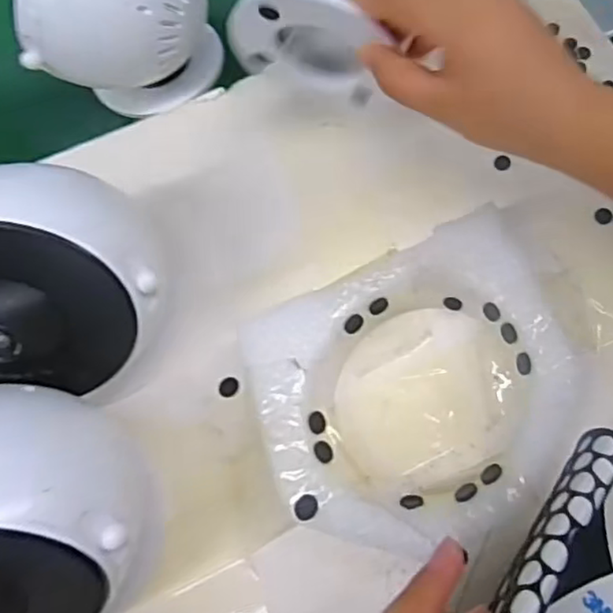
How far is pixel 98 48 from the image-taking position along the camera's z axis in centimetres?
36.0

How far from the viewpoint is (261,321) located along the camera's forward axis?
328 millimetres

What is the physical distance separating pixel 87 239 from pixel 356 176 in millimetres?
157

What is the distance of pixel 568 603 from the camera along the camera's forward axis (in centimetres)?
27.5

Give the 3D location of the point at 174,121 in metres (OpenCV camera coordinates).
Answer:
(-0.081, -0.123, 0.420)

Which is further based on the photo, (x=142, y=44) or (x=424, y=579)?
(x=142, y=44)

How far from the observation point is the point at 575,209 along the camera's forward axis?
1.094ft

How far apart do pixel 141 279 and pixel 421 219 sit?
161 mm

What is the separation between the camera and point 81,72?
379mm

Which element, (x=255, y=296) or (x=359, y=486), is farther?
(x=255, y=296)

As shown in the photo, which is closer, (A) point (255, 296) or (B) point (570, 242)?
(B) point (570, 242)

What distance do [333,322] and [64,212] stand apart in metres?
0.127

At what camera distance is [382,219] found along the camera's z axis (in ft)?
1.247

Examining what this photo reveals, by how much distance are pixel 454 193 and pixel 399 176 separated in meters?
0.036

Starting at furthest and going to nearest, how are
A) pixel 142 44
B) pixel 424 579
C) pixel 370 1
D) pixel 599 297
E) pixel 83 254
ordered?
pixel 142 44, pixel 599 297, pixel 83 254, pixel 370 1, pixel 424 579

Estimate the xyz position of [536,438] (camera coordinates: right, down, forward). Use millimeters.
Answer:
(106, 59, 280)

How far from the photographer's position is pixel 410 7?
247 mm

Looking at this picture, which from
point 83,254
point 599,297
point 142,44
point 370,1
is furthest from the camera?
point 142,44

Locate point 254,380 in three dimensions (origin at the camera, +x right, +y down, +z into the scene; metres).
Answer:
(-0.020, 0.031, 0.321)

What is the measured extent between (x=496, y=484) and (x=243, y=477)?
12.8 centimetres

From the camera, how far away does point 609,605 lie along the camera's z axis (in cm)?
26.9

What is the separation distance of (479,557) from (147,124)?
32.2 cm

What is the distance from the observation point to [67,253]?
288 millimetres
